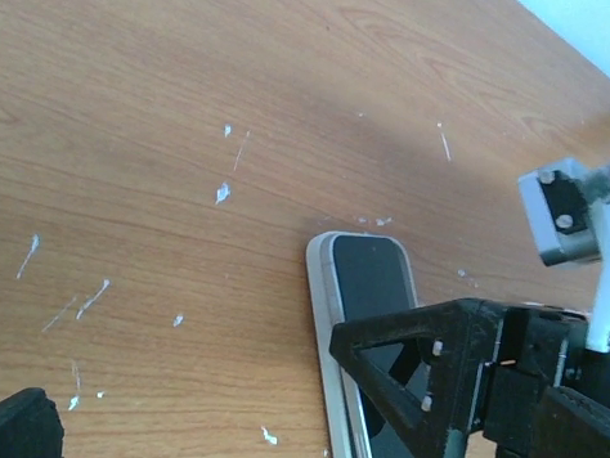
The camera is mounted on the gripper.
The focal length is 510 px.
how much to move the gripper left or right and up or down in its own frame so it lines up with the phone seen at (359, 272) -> 3.4 cm to the right, 5.6 cm down.
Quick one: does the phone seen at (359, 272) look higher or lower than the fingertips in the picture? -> Higher.
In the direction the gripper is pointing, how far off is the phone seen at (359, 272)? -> About 15.9 cm.
